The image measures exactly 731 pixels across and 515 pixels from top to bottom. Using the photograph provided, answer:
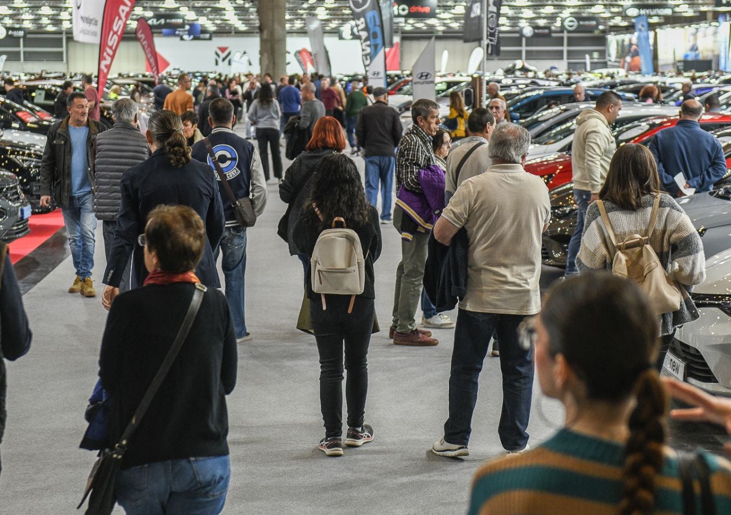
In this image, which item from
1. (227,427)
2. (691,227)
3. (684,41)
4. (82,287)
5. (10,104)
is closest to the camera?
(227,427)

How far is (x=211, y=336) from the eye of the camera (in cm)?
335

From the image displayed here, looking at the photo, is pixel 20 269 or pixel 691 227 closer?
pixel 691 227

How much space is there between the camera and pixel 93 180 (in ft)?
29.5

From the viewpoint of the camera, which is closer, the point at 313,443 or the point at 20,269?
the point at 313,443

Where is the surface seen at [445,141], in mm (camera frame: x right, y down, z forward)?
(637, -920, 8562)

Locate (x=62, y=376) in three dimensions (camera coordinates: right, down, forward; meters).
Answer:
(-2.05, 0.81, 7.27)

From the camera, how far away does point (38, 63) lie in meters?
73.9

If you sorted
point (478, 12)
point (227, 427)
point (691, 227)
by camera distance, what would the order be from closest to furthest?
point (227, 427) < point (691, 227) < point (478, 12)

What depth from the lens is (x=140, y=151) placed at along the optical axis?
7905 millimetres

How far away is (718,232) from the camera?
28.6 feet

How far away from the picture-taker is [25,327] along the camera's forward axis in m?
3.51

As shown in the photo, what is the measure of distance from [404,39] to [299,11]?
13.9 m

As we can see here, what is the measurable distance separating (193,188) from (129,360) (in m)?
3.05

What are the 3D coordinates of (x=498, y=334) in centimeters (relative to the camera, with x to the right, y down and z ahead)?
(69, 40, 562)

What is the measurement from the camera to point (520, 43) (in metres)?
77.5

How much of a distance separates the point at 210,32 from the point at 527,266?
2829 inches

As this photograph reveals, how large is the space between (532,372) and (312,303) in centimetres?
120

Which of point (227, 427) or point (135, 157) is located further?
point (135, 157)

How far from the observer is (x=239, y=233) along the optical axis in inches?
312

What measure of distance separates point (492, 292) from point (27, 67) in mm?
73774

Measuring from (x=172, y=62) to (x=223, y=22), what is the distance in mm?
4673

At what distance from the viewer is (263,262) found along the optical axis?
11.8 m
